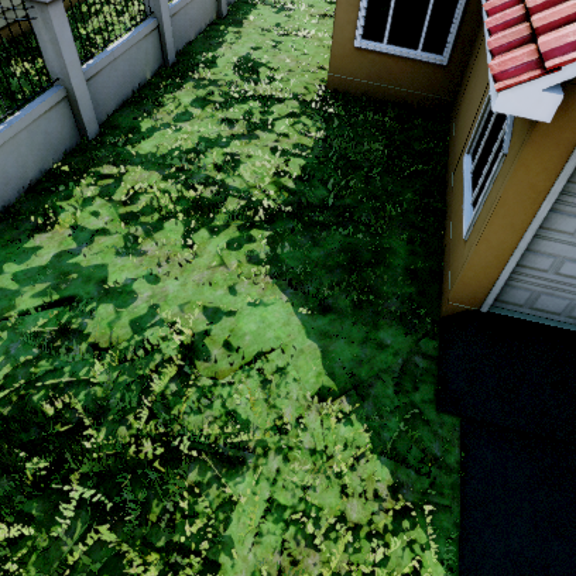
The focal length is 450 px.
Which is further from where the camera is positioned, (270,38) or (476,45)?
(270,38)

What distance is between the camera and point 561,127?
3842 millimetres

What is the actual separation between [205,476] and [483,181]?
4788 millimetres

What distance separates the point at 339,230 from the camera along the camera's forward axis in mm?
7251

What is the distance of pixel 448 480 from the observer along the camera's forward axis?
480 cm

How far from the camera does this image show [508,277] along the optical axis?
17.8ft

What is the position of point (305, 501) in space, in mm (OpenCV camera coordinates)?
(203, 2188, 4670)

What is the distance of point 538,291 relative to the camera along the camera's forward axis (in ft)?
17.9

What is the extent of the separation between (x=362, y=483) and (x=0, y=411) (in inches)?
155

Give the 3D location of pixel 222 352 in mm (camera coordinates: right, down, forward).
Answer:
(-780, 789, 5716)

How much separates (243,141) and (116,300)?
4182mm

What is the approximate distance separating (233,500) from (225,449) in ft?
1.72

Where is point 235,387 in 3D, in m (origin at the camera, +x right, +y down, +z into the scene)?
(-0.60, 1.17, 5.45)

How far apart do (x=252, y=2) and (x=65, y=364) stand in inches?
493

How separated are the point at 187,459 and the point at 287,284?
2643mm

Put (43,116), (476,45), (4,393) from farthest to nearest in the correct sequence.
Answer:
1. (476,45)
2. (43,116)
3. (4,393)

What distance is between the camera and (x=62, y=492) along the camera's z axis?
4702 millimetres

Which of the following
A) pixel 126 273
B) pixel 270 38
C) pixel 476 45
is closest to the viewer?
pixel 126 273

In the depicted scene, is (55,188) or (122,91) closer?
(55,188)

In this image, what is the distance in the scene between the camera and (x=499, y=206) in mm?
4606

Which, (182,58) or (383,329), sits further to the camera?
(182,58)

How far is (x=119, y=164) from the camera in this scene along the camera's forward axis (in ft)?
26.6

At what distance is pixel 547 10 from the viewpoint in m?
3.93
